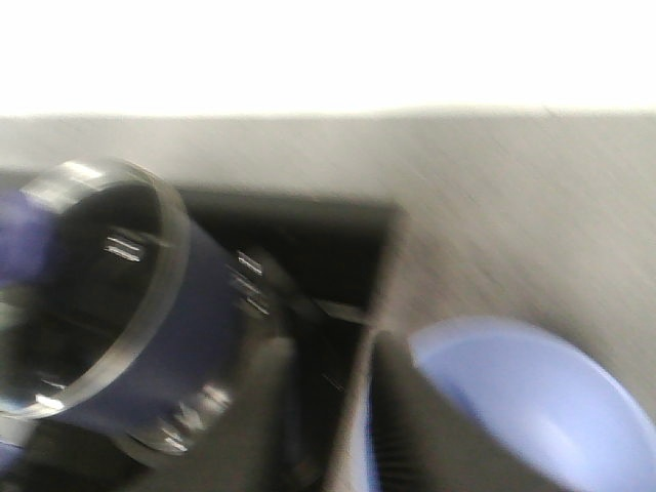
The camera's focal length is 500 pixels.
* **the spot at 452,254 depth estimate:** 16 inches
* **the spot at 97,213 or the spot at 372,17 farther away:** the spot at 372,17
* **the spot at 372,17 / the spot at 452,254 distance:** 8 inches
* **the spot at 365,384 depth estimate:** 15 inches
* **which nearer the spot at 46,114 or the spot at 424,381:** the spot at 424,381
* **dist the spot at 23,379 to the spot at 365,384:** 9 inches
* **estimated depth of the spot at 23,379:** 11 inches
